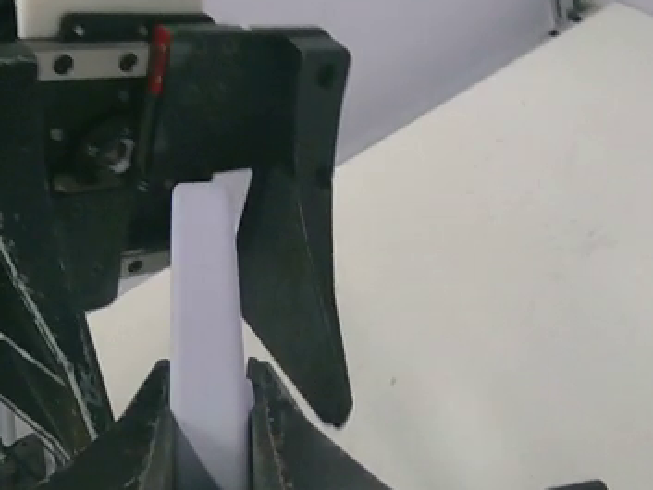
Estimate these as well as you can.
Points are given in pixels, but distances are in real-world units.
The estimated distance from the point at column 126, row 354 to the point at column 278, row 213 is 54cm.
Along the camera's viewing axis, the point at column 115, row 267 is 23cm out.
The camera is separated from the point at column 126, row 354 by 72cm.
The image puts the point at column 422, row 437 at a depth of 54cm.
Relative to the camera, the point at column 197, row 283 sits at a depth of 12cm.
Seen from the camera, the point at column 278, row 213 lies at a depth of 24cm.
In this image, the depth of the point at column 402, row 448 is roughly 54cm.
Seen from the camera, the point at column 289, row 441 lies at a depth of 10cm.
